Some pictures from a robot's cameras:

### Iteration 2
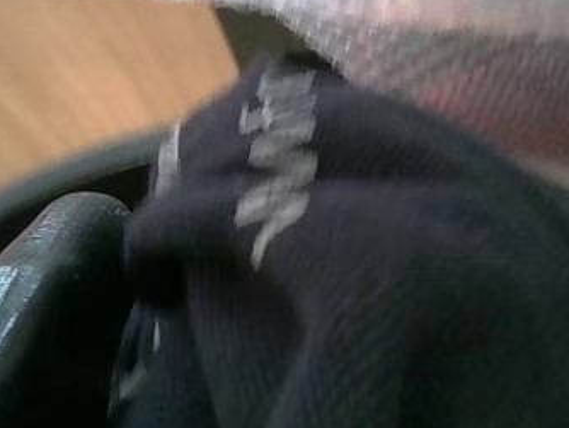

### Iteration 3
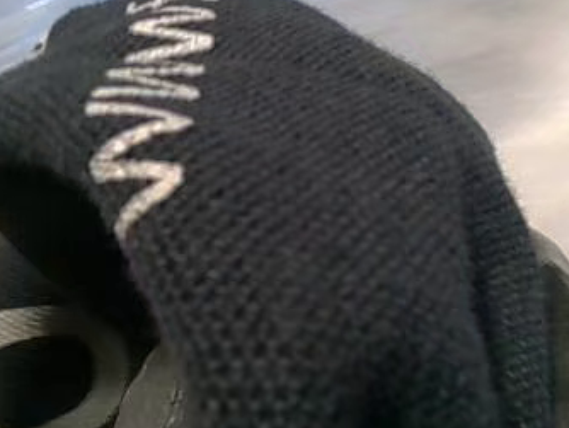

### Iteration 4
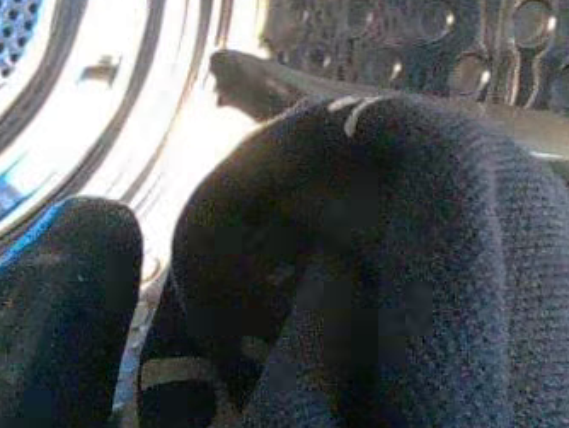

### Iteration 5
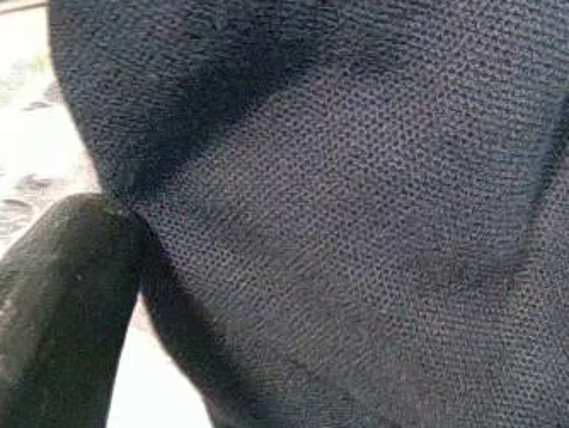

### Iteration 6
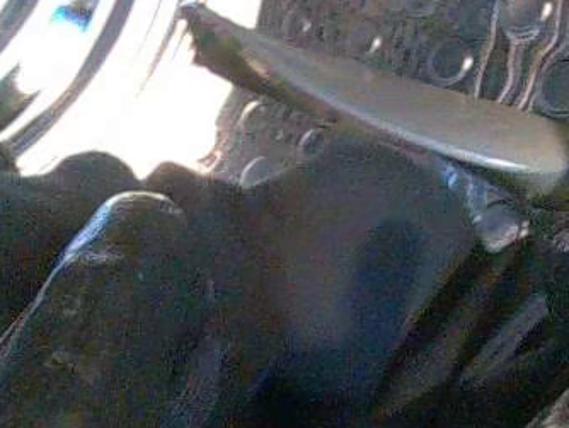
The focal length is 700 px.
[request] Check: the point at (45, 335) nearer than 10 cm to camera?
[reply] Yes
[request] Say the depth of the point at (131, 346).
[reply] 7.6 cm
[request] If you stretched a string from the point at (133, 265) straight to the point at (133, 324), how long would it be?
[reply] 0.7 cm
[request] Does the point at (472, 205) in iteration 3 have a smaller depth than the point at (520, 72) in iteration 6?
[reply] Yes
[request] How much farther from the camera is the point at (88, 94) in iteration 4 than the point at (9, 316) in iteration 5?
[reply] 45.0 cm
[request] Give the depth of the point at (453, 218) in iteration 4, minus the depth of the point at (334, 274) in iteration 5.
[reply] -3.5 cm
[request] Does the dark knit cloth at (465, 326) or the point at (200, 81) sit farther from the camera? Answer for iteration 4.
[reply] The point at (200, 81)
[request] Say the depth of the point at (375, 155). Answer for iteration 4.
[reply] 6.8 cm
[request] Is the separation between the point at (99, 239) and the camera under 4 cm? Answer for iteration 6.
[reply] No
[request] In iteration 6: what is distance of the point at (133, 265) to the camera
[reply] 8.0 cm
